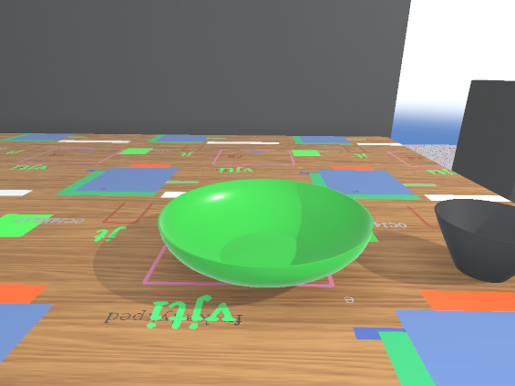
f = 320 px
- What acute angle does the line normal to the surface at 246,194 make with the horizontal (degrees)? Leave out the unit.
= 35
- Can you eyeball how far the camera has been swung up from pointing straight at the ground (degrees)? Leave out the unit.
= 70
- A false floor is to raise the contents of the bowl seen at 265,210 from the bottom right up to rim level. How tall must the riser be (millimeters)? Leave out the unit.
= 43
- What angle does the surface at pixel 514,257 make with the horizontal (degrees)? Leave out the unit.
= 64
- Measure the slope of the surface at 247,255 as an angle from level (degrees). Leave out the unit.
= 0
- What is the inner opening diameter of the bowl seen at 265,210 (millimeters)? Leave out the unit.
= 176
